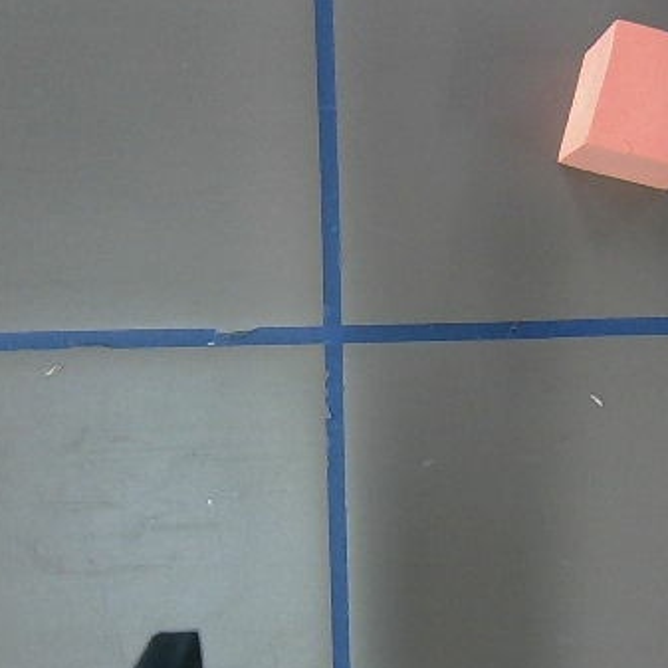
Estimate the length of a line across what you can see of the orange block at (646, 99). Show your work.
Actual span ≈ 7.2 cm
Edges: (627, 178), (664, 32)
Span in pixels = sqrt((664 - 627)^2 + (178 - 32)^2) = 151 px
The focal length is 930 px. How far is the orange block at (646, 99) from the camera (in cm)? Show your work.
Distance from the camera = focal length * actual span / span in pixels = 930 * 7.2 / 151 = 44.3 cm
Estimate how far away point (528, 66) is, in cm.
50.0
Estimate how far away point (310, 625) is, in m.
0.530
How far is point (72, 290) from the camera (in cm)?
50.0
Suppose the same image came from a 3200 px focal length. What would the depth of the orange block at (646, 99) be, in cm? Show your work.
Distance from the camera = focal length * actual span / span in pixels = 3200 * 7.2 / 151 = 152.6 cm
